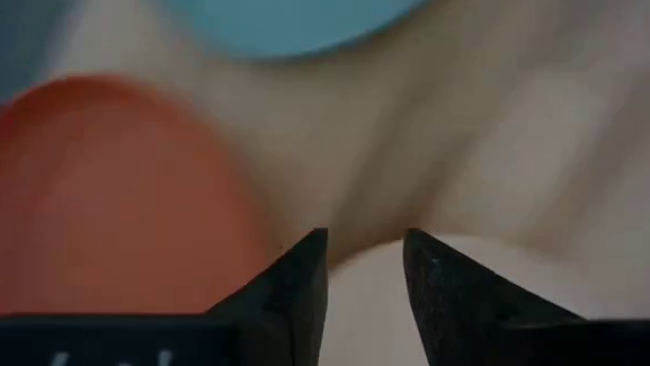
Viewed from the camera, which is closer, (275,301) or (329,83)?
(275,301)

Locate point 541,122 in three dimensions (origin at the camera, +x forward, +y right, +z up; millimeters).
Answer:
(189, 116, 33)

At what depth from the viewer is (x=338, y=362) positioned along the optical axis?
21.3 cm

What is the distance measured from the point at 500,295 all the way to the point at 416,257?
3.0 cm

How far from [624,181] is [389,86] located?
132 mm

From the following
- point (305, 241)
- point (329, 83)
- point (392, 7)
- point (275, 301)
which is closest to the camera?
point (275, 301)

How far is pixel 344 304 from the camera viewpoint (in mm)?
213

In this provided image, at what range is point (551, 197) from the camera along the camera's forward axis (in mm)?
187

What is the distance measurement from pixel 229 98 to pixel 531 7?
17.1 centimetres

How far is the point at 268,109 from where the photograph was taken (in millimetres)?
195

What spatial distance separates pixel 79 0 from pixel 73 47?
33 mm

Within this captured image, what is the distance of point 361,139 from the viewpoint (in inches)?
8.39

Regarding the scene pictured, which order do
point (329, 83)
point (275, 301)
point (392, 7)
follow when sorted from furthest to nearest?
point (329, 83), point (392, 7), point (275, 301)

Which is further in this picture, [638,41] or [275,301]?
[638,41]

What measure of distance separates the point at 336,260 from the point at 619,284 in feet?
0.485

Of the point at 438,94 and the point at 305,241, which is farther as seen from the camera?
the point at 438,94

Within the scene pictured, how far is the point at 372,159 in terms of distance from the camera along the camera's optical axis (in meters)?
0.212

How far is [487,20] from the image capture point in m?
0.198

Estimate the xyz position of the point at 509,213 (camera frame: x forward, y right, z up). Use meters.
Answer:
(0.192, 0.100, -0.016)

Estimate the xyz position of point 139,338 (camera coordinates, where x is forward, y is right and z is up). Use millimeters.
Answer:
(35, -18, -15)

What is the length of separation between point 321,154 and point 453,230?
0.086m

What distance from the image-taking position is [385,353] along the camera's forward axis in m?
0.206

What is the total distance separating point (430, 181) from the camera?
8.00 inches
